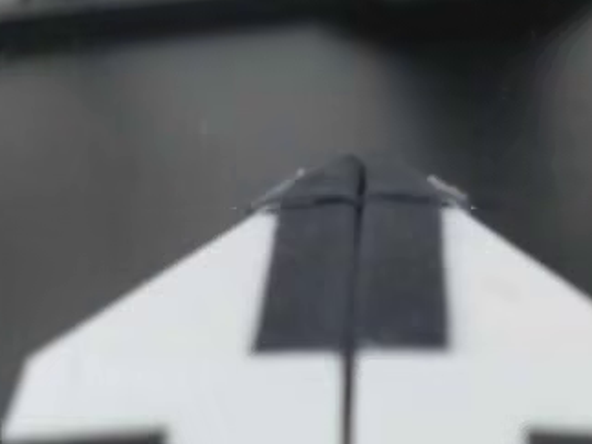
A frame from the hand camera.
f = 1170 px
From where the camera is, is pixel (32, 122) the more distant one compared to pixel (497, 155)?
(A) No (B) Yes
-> B
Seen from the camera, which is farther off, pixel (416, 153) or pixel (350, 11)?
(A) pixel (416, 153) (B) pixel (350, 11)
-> B
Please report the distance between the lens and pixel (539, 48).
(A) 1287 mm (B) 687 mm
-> B
